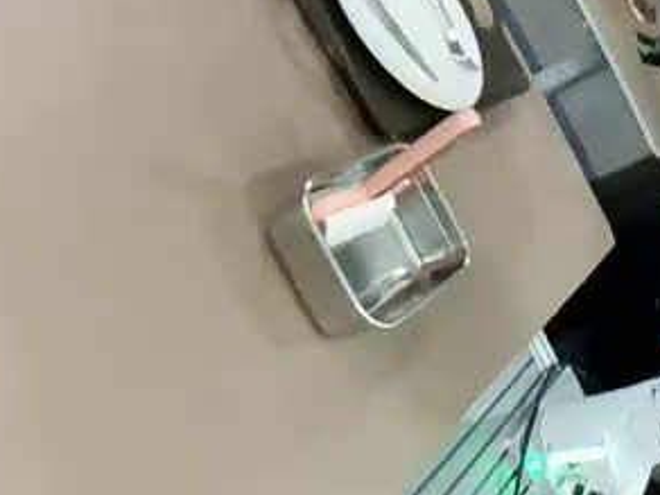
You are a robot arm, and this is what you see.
Q: distance between the surface at (120, 41) and the surface at (620, 143) in mm?
In the real scene, the surface at (120, 41) and the surface at (620, 143) are separated by 1695 mm, point to point.
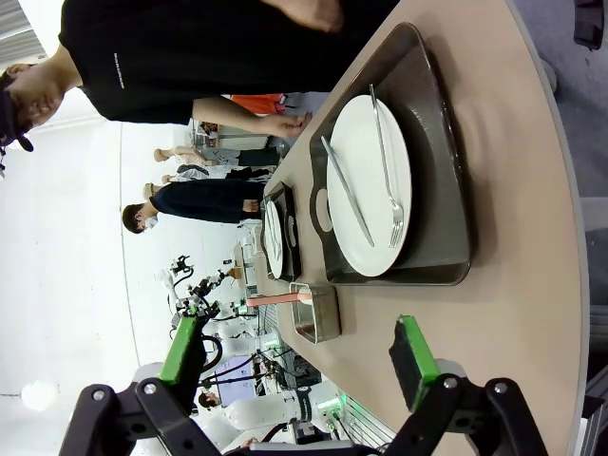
Q: distance between the surface at (312, 250) and the surface at (73, 234) in mm?
In the real scene, the surface at (312, 250) and the surface at (73, 234) are separated by 4325 mm, point to point.
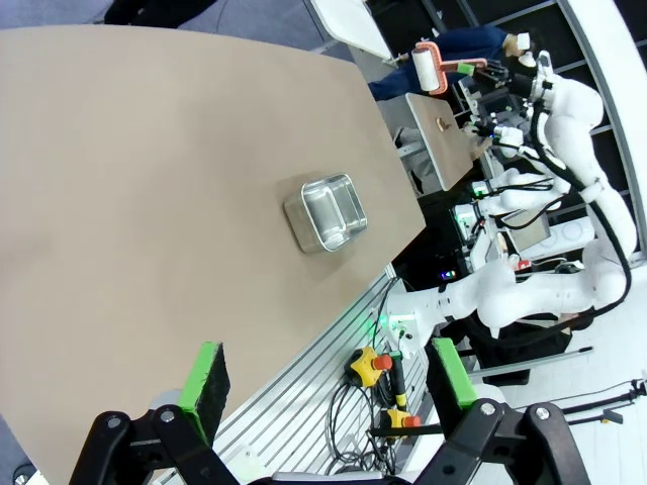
Q: distance between the surface at (358, 158) and the surface at (174, 357) in mm?
In the real scene, the surface at (358, 158) and the surface at (174, 357) are separated by 692 mm, point to point.
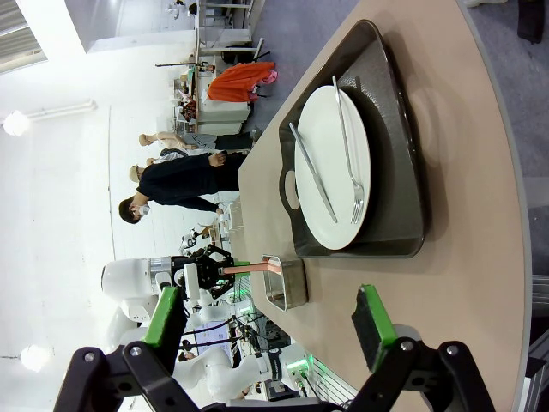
Q: distance between the surface at (87, 224) and the surface at (78, 39) in mm?
In the real scene, the surface at (87, 224) and the surface at (78, 39) are separated by 2588 mm, point to point.
